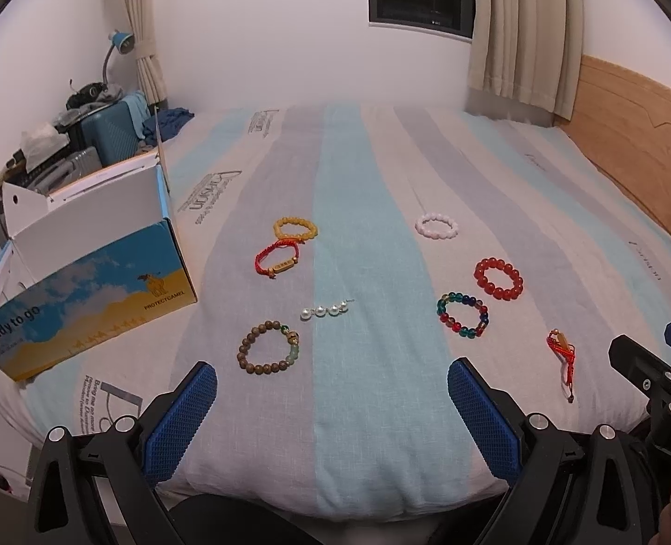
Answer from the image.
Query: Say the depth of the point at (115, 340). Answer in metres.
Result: 0.266 metres
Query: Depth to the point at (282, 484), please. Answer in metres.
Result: 0.185 metres
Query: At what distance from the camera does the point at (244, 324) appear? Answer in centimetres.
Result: 29.3 centimetres
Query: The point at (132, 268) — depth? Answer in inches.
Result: 9.7 inches
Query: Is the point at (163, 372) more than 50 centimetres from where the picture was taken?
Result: no
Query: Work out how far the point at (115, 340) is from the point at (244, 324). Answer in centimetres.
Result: 17.5 centimetres
